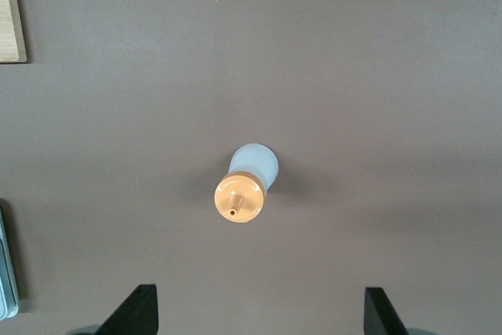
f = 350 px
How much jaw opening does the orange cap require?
5.2 cm
